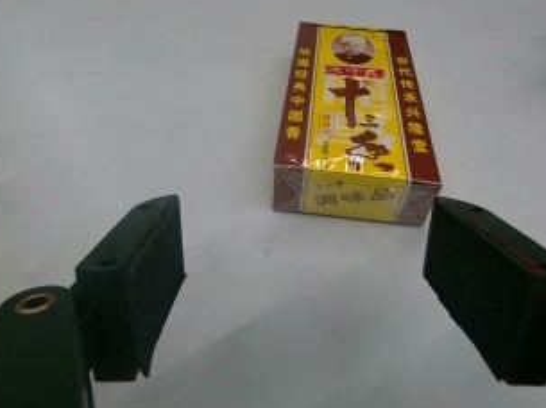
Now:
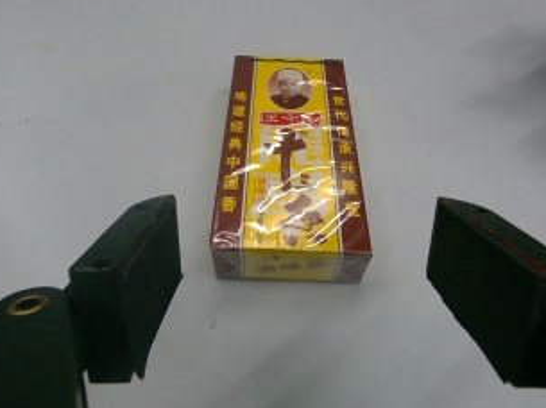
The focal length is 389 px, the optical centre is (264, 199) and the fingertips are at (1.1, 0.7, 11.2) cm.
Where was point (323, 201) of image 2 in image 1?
[389, 137]
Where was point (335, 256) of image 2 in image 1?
[402, 185]
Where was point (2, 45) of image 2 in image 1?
[78, 15]
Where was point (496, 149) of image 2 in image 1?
out of view
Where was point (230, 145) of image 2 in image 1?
[294, 88]
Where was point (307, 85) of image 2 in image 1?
[370, 47]
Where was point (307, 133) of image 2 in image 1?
[371, 83]
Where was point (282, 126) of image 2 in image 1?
[346, 76]
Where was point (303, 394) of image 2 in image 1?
[354, 338]
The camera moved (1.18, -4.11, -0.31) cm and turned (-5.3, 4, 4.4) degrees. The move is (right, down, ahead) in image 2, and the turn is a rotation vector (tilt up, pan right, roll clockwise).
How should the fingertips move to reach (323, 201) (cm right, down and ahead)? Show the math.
In image 1: (389, 137)
Lens distortion: small
With the camera's turn undone = (389, 137) rotated by (5.3, -4, -4.4) degrees = (355, 93)
Shift in y = 93 - 201 = -108 px
Pixels from centre = 93 - 199 = -106 px
Depth = (focal length * move down - pixels from centre * move ahead) / shift = (389 * (-4.11) - (-106) * (-0.31)) / (-108) = (-1598.79 - 32.86) / (-108) = -1631.65 / (-108) = 15.1 cm
Right of the camera = (x - centre x) * depth / focal length = (323 - 264) * 15.1 / 389 = 2.3 cm
Down from the camera = (y - centre y) * depth / focal length = (201 - 199) * 15.1 / 389 = 0.1 cm
Offset = (right, down, depth) - fingertips = (2.3, 0.1, 15.1) - (1.1, 0.7, 11.2) = (1.2, -0.6, 3.9) cm
Is that point where the fingertips would close? no
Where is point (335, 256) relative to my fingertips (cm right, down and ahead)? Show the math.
In image 1: (402, 185)
Lens distortion: small
With the camera's turn undone = (402, 185) rotated by (5.3, -4, -4.4) degrees = (370, 140)
Shift in y = 140 - 256 = -116 px
Pixels from centre = 140 - 199 = -59 px
Depth = (focal length * move down - pixels from centre * move ahead) / shift = (389 * (-4.11) - (-59) * (-0.31)) / (-116) = (-1598.79 - 18.29) / (-116) = -1617.08 / (-116) = 13.9 cm
Right of the camera = (x - centre x) * depth / focal length = (335 - 264) * 13.9 / 389 = 2.5 cm
Down from the camera = (y - centre y) * depth / focal length = (256 - 199) * 13.9 / 389 = 2.0 cm
Offset = (right, down, depth) - fingertips = (2.5, 2.0, 13.9) - (1.1, 0.7, 11.2) = (1.4, 1.3, 2.7) cm
Is that point where the fingertips would close? no
